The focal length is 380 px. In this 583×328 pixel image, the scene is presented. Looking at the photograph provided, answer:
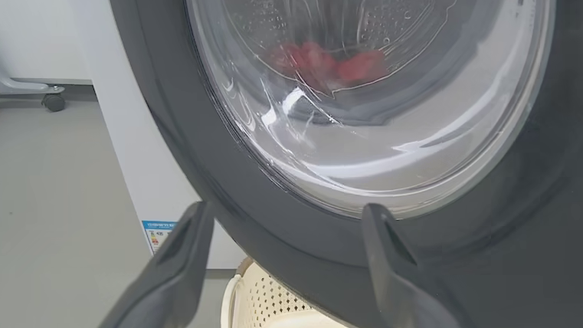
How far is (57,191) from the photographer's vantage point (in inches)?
32.39

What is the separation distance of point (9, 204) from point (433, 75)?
0.866m

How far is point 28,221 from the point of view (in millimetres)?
744

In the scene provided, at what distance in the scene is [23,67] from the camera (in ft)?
3.571

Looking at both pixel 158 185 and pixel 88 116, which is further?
pixel 88 116

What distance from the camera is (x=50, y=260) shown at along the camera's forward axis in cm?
66.1

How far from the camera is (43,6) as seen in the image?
3.224 feet

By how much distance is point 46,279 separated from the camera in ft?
2.059

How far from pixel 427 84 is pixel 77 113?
3.498ft

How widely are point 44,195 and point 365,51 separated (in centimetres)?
75.1

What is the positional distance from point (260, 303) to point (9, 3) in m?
1.043

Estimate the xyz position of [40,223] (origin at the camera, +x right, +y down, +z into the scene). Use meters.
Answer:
(-0.502, 0.120, 0.741)

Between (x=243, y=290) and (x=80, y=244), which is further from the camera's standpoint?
(x=80, y=244)

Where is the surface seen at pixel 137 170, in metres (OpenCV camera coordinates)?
(-0.203, 0.010, 0.495)

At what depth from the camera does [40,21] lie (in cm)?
100.8

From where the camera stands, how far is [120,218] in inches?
29.65

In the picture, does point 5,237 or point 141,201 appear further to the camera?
point 5,237
